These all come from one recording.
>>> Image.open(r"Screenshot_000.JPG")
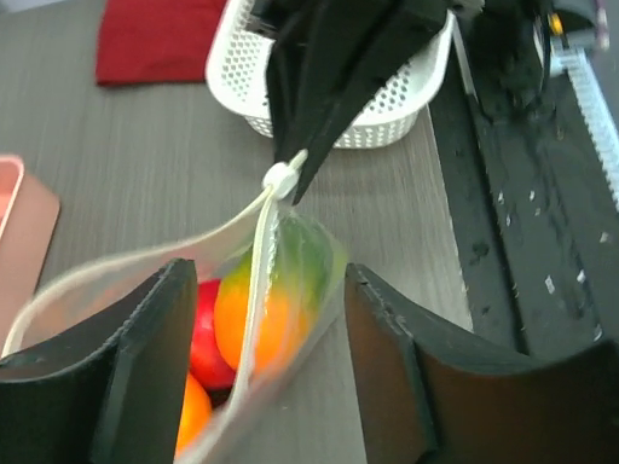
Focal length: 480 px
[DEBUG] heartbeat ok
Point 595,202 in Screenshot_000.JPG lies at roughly 45.5 cm from the camera.
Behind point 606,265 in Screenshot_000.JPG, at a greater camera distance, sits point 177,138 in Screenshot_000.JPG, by 14.3 cm.
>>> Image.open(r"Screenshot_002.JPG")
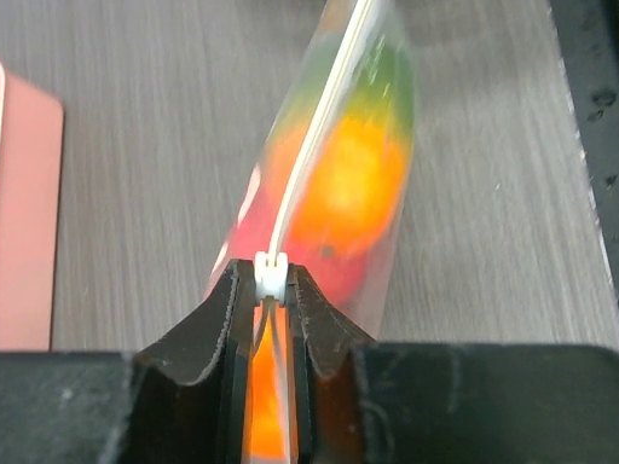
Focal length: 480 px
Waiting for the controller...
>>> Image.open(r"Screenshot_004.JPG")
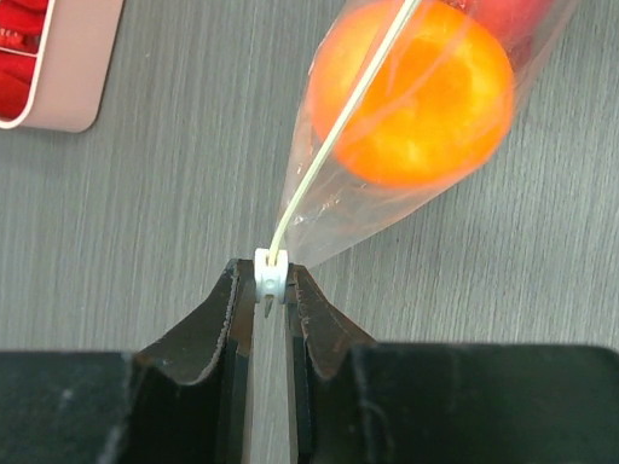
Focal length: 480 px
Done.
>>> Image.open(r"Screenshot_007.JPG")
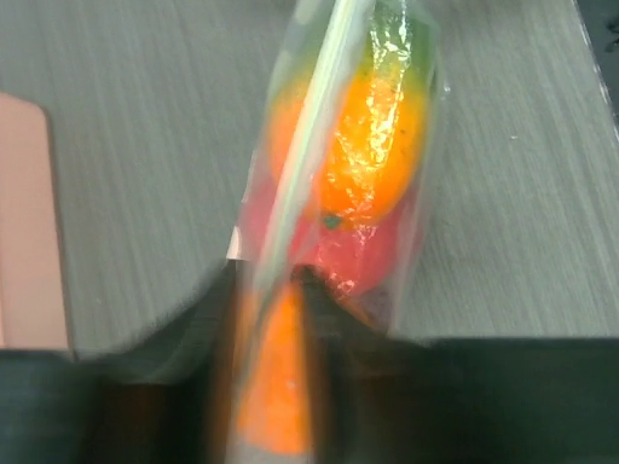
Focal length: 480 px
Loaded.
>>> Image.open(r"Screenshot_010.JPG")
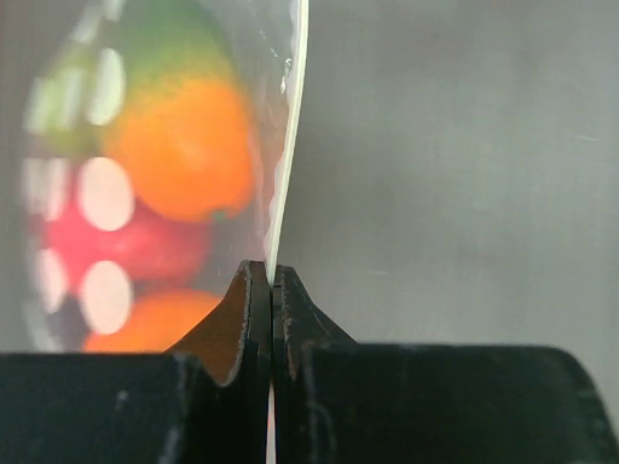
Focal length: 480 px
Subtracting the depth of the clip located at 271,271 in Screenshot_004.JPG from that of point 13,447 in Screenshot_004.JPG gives -10.4 cm.
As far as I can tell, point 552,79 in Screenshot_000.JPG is 51.1 cm from the camera.
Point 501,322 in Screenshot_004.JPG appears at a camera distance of 32.9 cm.
